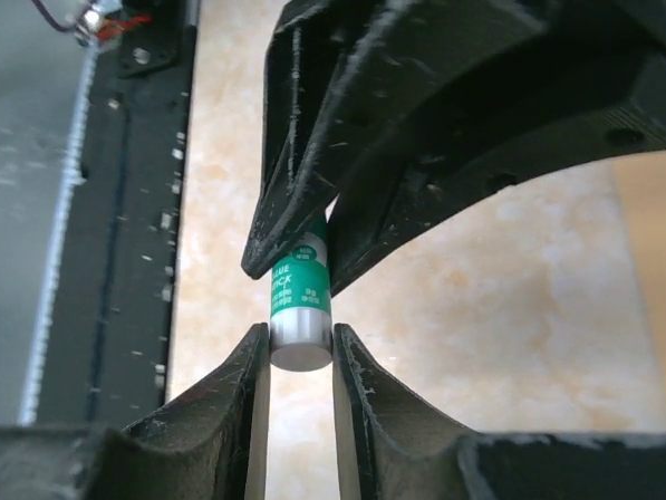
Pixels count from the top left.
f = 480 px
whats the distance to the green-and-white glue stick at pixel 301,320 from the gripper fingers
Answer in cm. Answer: 1.0 cm from the fingertips.
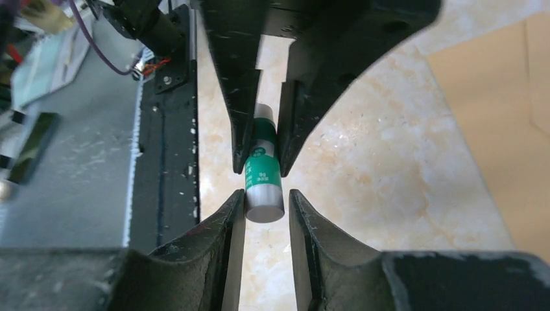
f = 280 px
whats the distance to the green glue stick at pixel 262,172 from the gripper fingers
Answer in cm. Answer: 1.5 cm from the fingertips.
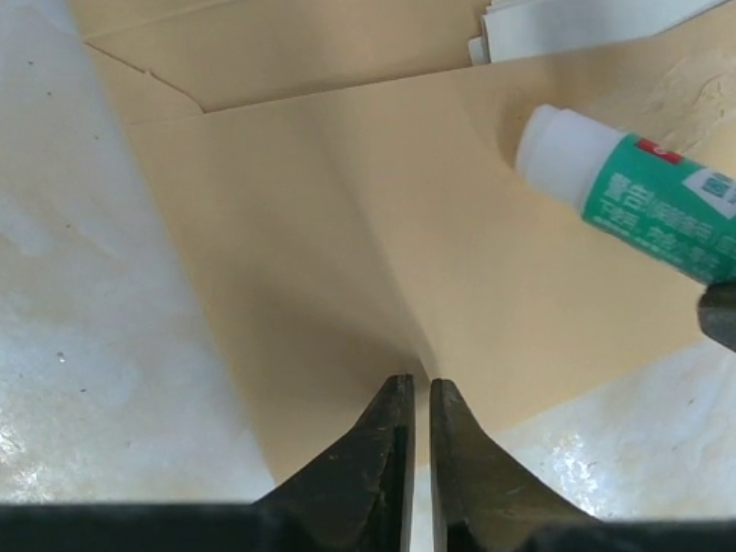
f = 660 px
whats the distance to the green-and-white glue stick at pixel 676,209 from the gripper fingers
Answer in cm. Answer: 6.8 cm from the fingertips.
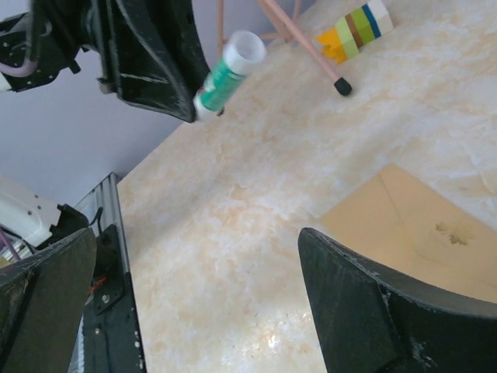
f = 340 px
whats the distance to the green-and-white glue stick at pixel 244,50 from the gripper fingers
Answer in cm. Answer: 10.1 cm from the fingertips.
